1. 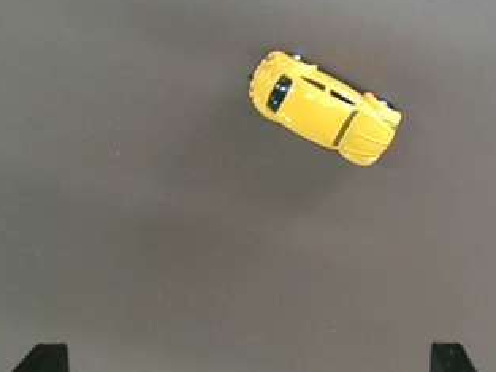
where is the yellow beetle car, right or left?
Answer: Right
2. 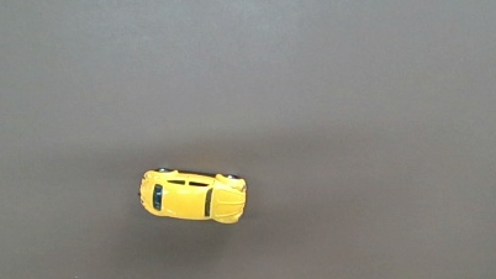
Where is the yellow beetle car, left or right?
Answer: Left
